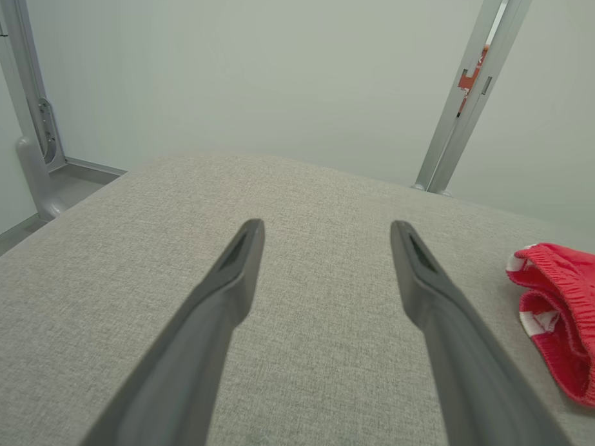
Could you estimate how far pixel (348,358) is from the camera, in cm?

Maybe 20.7 cm.

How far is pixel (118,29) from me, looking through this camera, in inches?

27.5 in.

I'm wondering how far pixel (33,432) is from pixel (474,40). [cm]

About 76.2 cm apart.

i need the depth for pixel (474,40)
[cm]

That's 55.6 cm.

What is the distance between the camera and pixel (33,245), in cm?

I'd say 27.5 cm.

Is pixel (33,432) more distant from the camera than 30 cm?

no

